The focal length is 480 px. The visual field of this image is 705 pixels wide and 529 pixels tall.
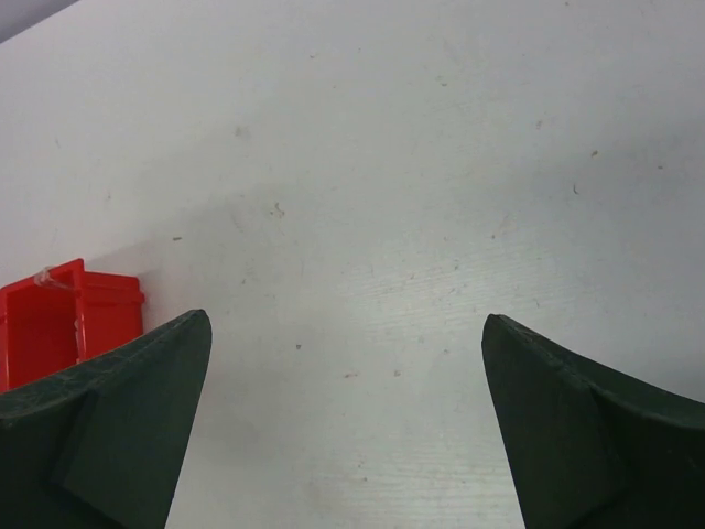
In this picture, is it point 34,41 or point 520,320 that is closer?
point 520,320

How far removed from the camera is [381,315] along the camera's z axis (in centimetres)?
39.6

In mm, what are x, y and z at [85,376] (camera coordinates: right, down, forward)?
(-51, 21, 91)

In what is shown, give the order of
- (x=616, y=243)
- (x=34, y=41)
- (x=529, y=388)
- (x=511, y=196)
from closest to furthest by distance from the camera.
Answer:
(x=529, y=388), (x=616, y=243), (x=511, y=196), (x=34, y=41)

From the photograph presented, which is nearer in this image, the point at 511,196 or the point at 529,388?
the point at 529,388

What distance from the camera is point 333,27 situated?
1.482ft

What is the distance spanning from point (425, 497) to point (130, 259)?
0.391 metres

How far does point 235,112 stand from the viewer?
19.32 inches

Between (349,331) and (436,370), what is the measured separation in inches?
3.17

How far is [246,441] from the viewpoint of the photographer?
0.436m

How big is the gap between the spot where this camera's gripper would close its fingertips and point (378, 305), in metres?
0.250

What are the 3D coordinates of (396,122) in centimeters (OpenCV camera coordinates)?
(3.8, -12.2, 41.2)

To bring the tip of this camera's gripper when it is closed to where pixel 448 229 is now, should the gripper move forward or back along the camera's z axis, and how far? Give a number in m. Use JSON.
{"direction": "forward", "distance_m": 0.231}

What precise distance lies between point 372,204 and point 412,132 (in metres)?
0.069

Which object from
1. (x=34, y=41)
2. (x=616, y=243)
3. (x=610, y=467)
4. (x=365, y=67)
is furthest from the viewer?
(x=34, y=41)

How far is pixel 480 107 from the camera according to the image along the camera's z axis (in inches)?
15.03

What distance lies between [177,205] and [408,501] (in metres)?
0.365

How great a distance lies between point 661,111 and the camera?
327 mm

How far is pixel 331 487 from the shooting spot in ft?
1.298

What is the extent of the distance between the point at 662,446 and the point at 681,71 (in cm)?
35.7

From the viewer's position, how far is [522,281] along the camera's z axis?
1.155 ft

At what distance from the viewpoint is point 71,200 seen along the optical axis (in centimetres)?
58.7

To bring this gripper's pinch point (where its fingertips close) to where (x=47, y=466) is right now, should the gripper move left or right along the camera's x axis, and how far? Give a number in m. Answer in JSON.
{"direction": "left", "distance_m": 0.042}

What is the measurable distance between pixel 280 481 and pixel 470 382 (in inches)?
7.51

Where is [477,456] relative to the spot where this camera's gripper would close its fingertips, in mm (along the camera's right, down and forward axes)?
(94, 123, 201)

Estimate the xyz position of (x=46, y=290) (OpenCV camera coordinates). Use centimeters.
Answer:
(-31.6, 2.7, 49.1)
